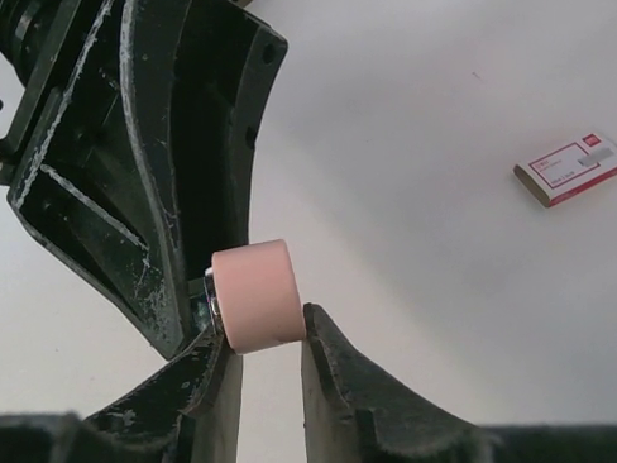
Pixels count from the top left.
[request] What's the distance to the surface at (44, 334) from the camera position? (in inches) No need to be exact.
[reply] It's 15 inches away.
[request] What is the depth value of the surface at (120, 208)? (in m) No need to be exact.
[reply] The depth is 0.18 metres.
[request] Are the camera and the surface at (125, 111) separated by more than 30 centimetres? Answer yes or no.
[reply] No
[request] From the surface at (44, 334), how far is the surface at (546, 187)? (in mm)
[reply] I get 377 millimetres.
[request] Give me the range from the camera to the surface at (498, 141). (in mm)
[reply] Somewhere near 438 millimetres.
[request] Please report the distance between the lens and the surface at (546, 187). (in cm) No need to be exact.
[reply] Roughly 40 centimetres.
